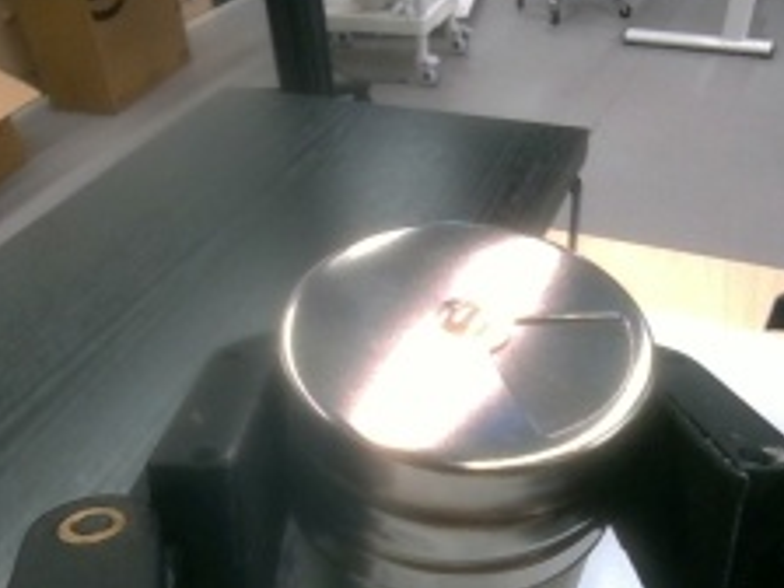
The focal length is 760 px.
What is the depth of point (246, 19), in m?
3.22
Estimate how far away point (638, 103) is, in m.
2.35
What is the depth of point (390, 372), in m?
0.08
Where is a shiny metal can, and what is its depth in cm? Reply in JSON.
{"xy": [467, 348], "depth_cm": 8.1}
